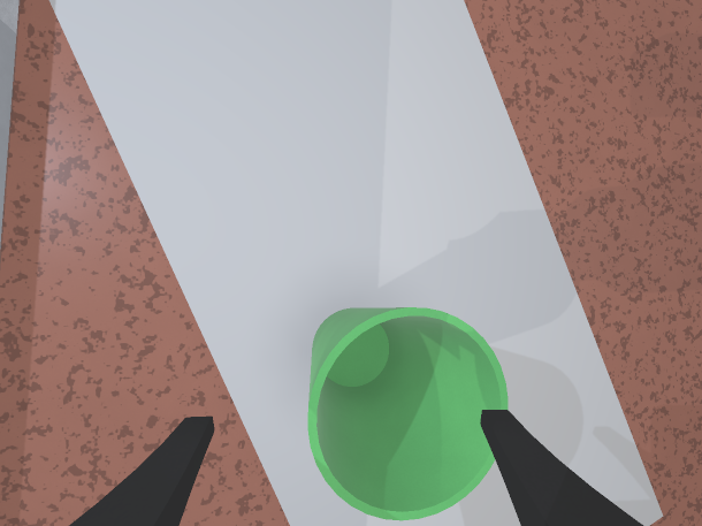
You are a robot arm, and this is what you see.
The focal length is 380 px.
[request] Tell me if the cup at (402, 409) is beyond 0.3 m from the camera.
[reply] No.
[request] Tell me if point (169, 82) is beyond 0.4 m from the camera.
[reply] No.
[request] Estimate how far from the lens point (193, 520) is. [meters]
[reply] 0.221
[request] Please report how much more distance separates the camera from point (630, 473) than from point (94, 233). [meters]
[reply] 0.064
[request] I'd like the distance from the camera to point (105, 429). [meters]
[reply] 0.213
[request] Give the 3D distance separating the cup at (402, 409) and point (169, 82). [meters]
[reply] 0.227
